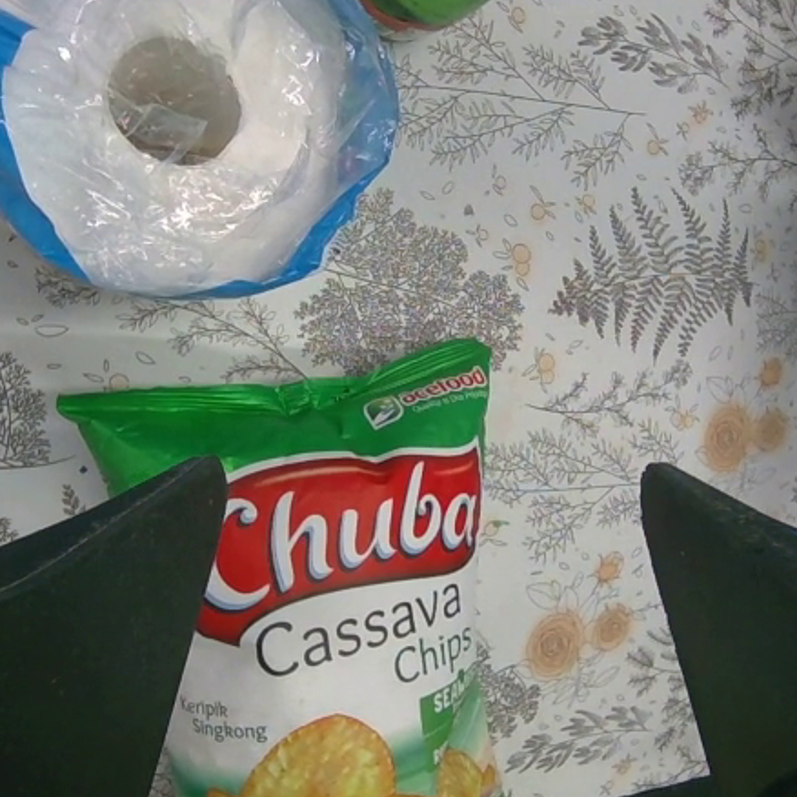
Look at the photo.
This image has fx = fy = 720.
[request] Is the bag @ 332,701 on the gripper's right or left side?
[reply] Left, judging by the image.
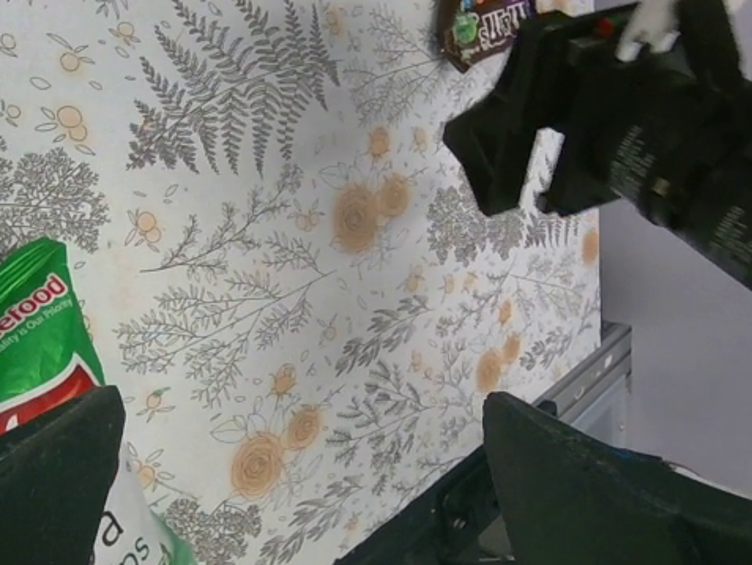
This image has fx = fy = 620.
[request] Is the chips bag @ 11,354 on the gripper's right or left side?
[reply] Left, judging by the image.
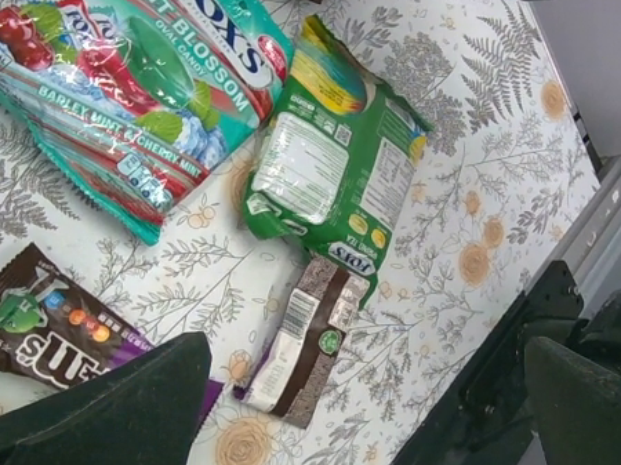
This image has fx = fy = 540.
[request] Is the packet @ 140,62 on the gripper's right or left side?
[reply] Left, judging by the image.
